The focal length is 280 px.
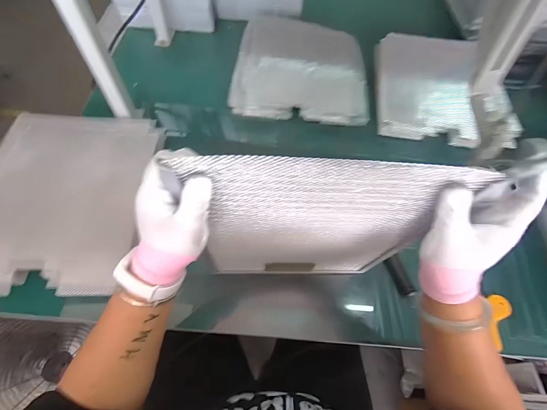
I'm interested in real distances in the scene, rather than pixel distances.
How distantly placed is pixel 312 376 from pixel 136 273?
0.57 m

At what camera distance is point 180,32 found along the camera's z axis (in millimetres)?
818

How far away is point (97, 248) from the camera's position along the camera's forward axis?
506 mm

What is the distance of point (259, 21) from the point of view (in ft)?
2.46

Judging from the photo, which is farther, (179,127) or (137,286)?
(179,127)

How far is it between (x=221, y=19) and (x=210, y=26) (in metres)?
0.04

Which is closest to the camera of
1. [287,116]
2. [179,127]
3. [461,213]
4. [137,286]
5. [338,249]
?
[461,213]

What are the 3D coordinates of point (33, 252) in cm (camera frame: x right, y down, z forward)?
(-39.4, 7.9, 45.5)

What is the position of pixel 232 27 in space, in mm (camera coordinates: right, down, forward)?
(-123, -528, 850)

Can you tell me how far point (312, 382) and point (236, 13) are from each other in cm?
103.8

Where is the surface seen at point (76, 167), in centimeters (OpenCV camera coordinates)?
(-36.7, -6.9, 52.0)

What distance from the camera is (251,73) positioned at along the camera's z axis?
66.3 centimetres

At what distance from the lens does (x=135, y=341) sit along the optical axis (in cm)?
28.7

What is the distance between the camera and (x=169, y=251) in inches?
10.21

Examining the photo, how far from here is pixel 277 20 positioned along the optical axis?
74.6cm

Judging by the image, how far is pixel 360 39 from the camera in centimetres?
110.3

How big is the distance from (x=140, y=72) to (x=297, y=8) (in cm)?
49.0

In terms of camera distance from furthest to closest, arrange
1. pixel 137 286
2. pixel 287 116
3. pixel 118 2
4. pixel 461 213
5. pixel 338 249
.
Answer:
1. pixel 118 2
2. pixel 287 116
3. pixel 338 249
4. pixel 137 286
5. pixel 461 213

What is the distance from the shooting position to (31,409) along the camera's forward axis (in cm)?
29.1

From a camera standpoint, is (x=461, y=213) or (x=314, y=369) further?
(x=314, y=369)

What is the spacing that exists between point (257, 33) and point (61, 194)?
57.6 cm

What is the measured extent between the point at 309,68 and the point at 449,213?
1.842 ft

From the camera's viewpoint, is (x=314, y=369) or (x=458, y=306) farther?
(x=314, y=369)
